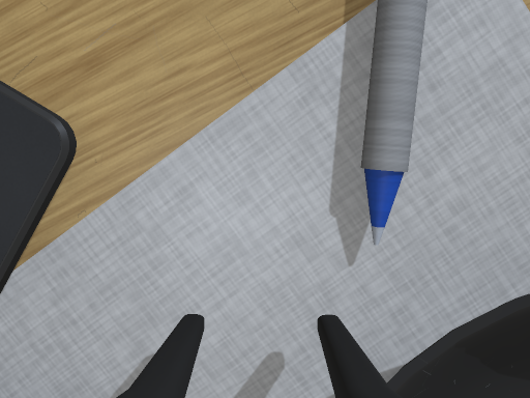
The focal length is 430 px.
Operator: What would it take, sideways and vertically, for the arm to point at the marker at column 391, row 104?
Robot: right 38mm, then up 65mm
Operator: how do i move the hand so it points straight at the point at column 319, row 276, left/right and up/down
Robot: right 20mm, then up 9mm
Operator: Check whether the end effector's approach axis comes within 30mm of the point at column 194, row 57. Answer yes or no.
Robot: no
